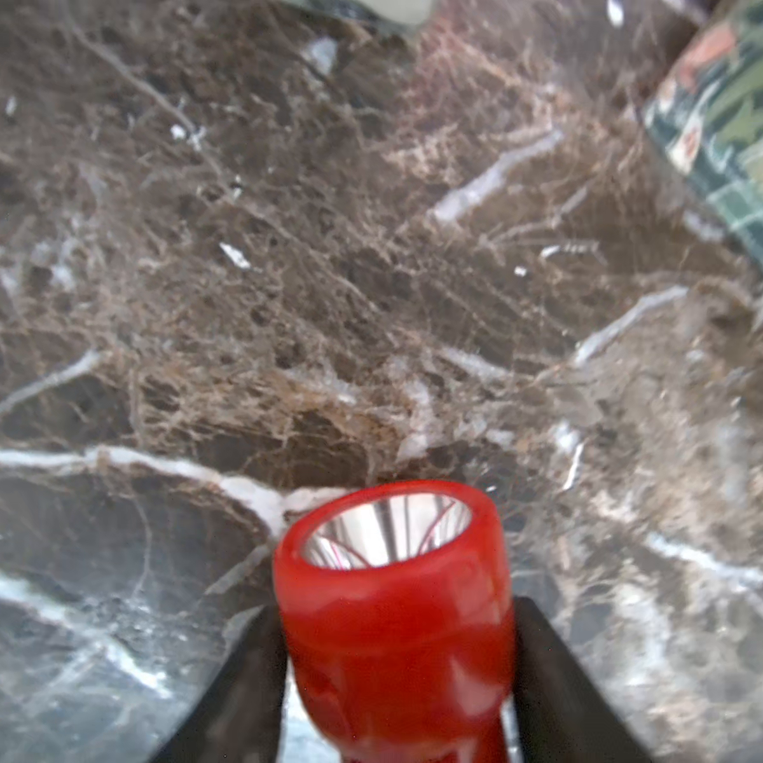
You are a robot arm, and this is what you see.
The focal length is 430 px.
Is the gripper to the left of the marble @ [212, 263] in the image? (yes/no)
No
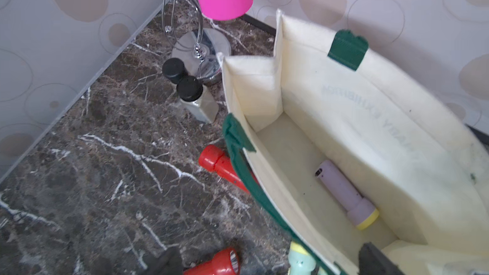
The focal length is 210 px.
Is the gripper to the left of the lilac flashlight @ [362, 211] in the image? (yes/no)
Yes
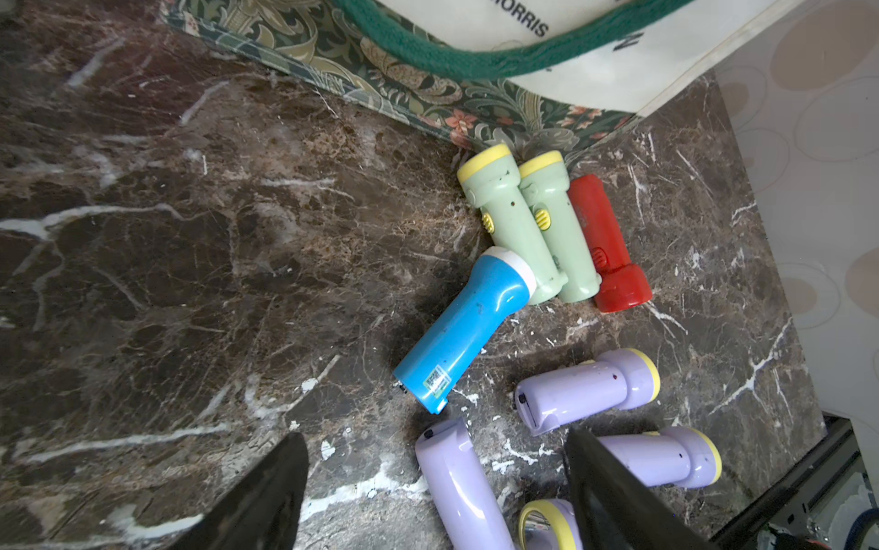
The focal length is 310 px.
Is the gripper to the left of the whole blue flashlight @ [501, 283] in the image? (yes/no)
Yes
